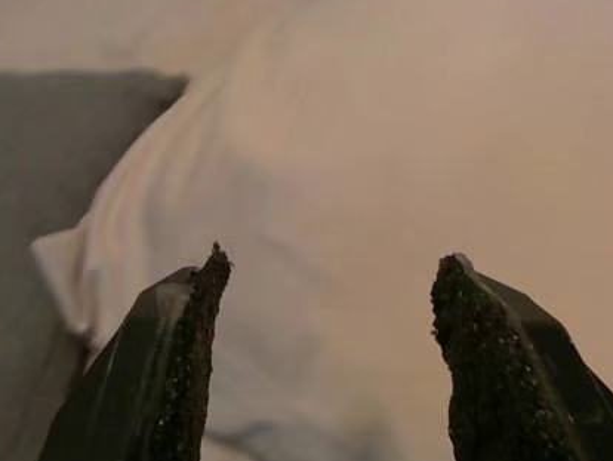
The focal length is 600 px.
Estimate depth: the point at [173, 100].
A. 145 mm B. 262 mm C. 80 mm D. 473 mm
D
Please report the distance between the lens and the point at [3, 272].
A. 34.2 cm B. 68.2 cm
A
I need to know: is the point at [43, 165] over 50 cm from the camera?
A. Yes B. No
B
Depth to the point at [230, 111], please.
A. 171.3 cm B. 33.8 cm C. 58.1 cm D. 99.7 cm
B
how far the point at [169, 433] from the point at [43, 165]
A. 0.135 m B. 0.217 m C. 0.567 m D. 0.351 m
D
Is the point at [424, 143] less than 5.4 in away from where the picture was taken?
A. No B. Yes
A
